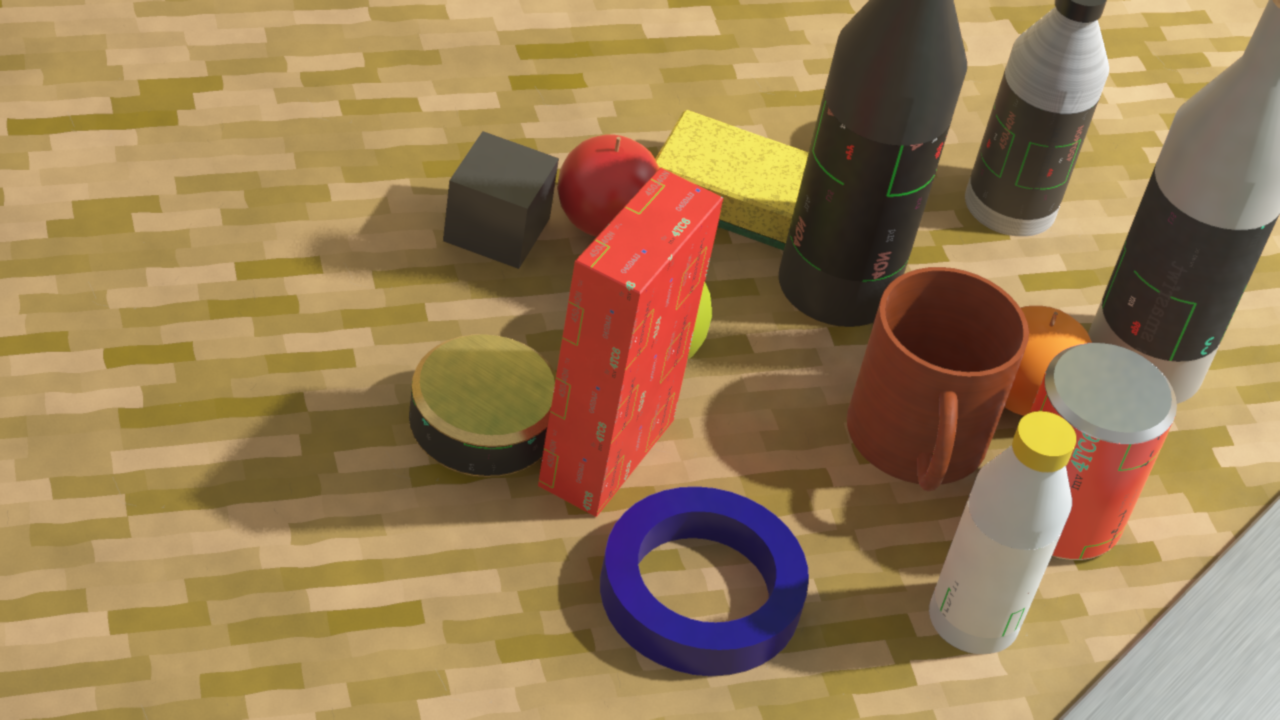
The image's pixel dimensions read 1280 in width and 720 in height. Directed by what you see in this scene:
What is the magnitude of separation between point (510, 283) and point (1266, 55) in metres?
0.46

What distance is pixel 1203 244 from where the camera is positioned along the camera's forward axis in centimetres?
133.9

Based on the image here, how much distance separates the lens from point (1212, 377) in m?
1.46

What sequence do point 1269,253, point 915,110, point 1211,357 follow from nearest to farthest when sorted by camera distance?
point 915,110 → point 1211,357 → point 1269,253

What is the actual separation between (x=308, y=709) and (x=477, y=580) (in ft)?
0.41

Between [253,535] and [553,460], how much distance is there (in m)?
0.17

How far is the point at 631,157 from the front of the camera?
4.714 ft

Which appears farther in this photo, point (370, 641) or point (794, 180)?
point (794, 180)

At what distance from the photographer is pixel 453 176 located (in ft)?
4.64

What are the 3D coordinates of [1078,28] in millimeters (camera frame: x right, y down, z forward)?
(266, -201, 1424)

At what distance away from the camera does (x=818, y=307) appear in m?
1.44

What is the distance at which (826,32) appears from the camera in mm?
1645

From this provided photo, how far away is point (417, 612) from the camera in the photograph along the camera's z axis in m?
1.25

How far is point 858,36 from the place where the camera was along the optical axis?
1318 millimetres

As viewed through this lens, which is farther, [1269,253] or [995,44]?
[995,44]

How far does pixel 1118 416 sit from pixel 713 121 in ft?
1.22

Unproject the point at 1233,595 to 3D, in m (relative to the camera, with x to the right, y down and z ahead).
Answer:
(0.335, 0.133, 1.325)
